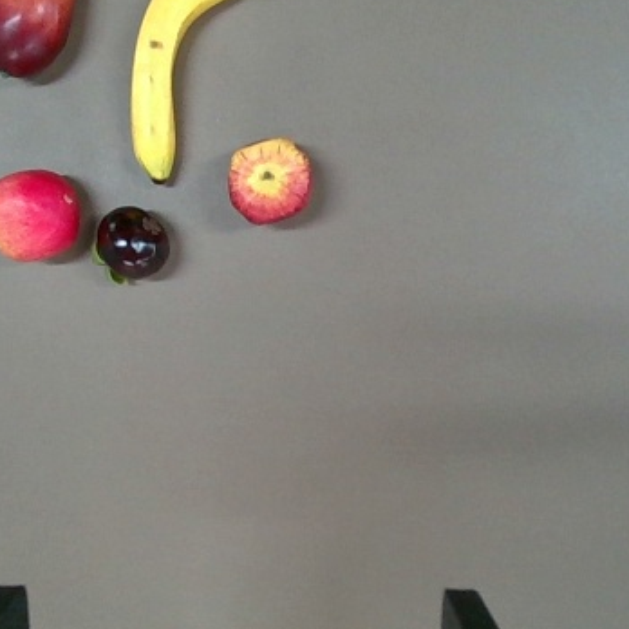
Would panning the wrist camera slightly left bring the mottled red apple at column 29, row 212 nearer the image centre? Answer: Yes.
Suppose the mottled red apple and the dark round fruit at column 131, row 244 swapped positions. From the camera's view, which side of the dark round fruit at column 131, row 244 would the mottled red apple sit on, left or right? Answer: Right.
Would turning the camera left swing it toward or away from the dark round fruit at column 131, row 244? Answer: Toward.
